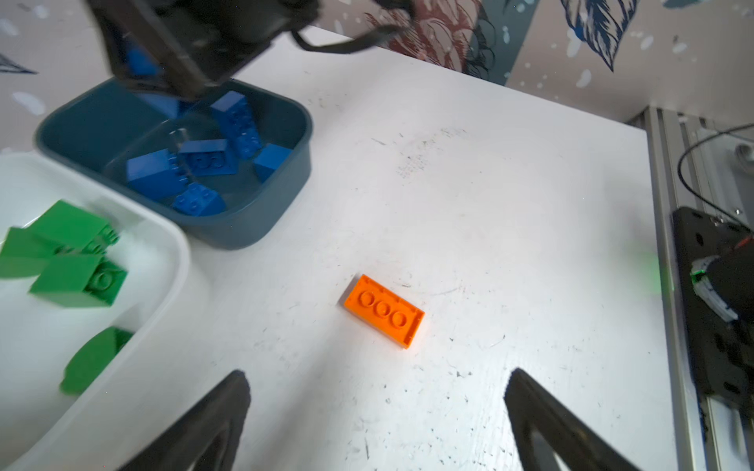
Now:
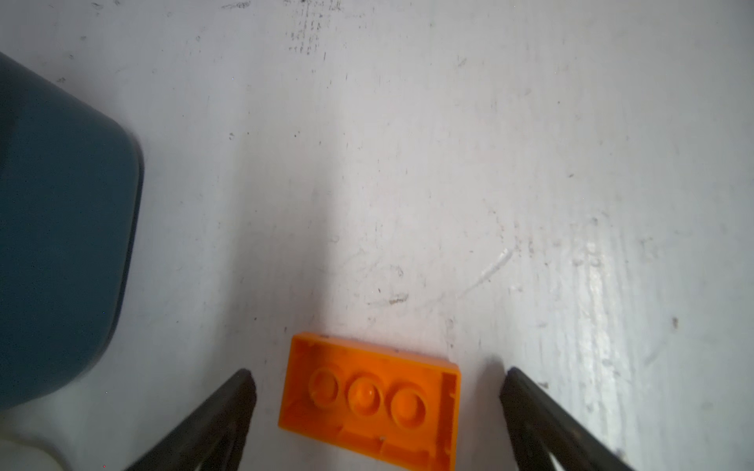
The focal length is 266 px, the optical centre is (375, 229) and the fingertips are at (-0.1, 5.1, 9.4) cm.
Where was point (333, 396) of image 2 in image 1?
[370, 303]
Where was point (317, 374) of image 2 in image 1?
[367, 292]
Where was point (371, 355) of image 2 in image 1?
[391, 295]
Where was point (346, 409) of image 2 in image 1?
[374, 310]
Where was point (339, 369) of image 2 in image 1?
[377, 295]
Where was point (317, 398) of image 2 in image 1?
[363, 301]
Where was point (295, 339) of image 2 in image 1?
[363, 275]
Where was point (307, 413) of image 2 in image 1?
[357, 305]
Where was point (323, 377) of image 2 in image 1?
[368, 294]
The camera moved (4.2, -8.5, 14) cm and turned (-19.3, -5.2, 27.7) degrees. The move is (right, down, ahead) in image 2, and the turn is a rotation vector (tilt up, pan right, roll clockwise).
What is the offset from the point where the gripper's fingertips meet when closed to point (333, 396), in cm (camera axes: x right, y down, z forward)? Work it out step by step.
Same point in image 1: (370, 303)
Lens distortion: small
Corrected for the turn = (370, 303) rotated by (19.3, 5.2, -27.7) degrees = (406, 203)
Shift in y = 203 - 396 = -193 px
Pixels from centre = 203 - 229 = -26 px
Depth = (focal length * move down - pixels from centre * move ahead) / shift = (266 * (-8.5) - (-26) * 14) / (-193) = (-2261 - (-364)) / (-193) = -1897 / (-193) = 9.8 cm
Right of the camera ~ -1.6 cm
Down from the camera ~ 5.8 cm
Offset = (right, down, depth) - fingertips = (-1.6, 5.8, 9.8) - (-0.1, 5.1, 9.4) = (-1.5, 0.7, 0.4) cm
Would closing now pinch that exact spot? yes
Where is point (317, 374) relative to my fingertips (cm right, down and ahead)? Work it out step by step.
Same point in image 1: (367, 292)
Lens distortion: small
Corrected for the turn = (367, 292) rotated by (19.3, 5.2, -27.7) degrees = (399, 195)
Shift in y = 195 - 374 = -179 px
Pixels from centre = 195 - 229 = -34 px
Depth = (focal length * move down - pixels from centre * move ahead) / shift = (266 * (-8.5) - (-34) * 14) / (-179) = (-2261 - (-476)) / (-179) = -1785 / (-179) = 10.0 cm
Right of the camera ~ -2.2 cm
Down from the camera ~ 5.1 cm
Offset = (right, down, depth) - fingertips = (-2.2, 5.1, 10.0) - (-0.1, 5.1, 9.4) = (-2.1, 0.0, 0.6) cm
Would closing now pinch that exact spot? maybe
